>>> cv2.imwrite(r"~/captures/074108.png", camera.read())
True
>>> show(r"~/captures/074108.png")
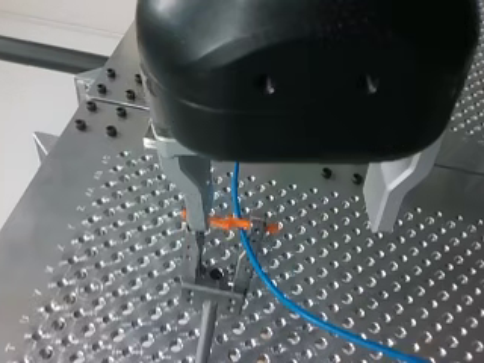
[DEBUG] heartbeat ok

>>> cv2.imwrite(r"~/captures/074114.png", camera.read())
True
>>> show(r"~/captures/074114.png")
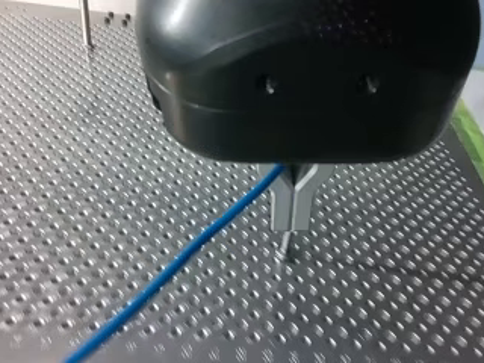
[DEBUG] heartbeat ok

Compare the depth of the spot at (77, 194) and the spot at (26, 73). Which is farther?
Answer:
The spot at (26, 73).
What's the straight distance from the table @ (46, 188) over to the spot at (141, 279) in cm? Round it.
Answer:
Roughly 15 cm.
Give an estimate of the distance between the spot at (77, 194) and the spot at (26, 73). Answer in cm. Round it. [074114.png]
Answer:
Roughly 27 cm.
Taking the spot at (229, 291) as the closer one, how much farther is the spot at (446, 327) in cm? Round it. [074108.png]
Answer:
Roughly 14 cm.
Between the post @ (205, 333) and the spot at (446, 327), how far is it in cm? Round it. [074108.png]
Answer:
Roughly 21 cm.
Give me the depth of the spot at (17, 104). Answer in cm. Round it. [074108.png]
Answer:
Roughly 149 cm.
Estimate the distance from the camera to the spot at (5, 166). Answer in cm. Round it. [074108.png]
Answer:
Roughly 132 cm.
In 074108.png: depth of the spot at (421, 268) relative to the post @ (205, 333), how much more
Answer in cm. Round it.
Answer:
Roughly 14 cm.
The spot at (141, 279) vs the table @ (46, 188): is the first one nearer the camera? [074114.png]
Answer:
Yes.
